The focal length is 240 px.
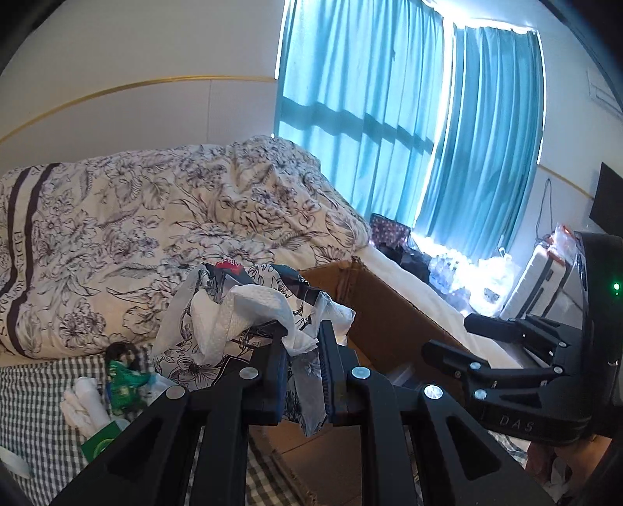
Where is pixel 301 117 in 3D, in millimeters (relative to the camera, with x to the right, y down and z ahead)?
(0, -847, 1169)

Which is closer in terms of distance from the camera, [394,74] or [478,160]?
[394,74]

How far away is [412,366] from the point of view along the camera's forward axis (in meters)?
0.293

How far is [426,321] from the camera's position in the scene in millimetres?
266

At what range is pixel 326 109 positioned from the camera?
3.939 ft

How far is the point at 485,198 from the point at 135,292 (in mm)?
2283

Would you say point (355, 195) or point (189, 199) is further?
point (355, 195)

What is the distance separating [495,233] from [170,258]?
7.177ft

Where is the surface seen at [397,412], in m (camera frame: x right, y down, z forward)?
(0.027, 0.041, 0.054)

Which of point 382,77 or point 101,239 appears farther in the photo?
point 382,77

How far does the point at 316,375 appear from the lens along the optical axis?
0.105 m

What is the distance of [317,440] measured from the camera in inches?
10.25

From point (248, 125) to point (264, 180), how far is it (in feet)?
2.134

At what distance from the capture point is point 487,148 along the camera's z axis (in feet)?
4.504

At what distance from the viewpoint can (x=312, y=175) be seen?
2.341 ft

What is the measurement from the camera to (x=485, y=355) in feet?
1.229

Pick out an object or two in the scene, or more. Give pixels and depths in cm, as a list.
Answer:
- small green packet (124, 385): 24.2 cm
- box (382, 311): 33.0 cm

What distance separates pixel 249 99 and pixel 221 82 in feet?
0.556
